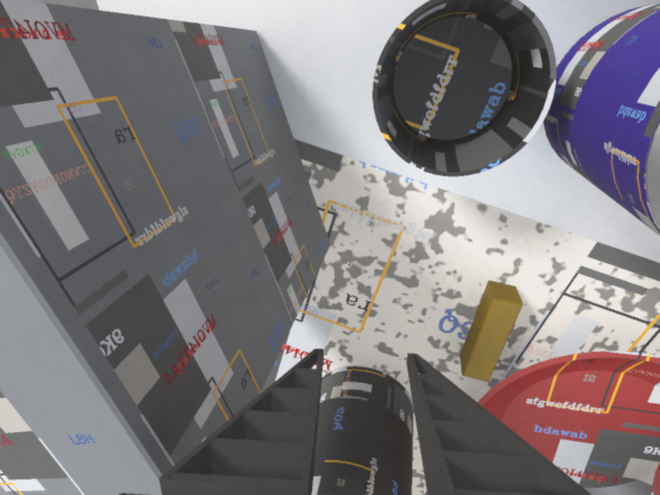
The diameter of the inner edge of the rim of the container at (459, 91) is 6 cm.
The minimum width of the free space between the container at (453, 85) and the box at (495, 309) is 8 cm.
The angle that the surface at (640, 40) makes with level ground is 90°.
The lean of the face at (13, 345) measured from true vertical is 90°.
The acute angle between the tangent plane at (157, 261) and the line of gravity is 0°.
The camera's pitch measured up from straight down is 28°.
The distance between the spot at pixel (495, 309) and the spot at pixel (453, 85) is 12 cm.
